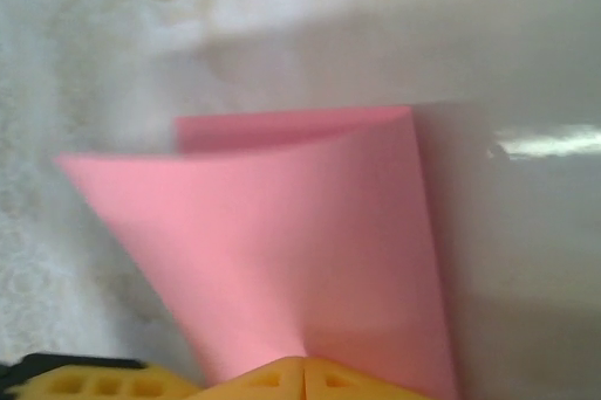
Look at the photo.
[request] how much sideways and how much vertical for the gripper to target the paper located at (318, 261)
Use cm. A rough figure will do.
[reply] right: 0, up: 2
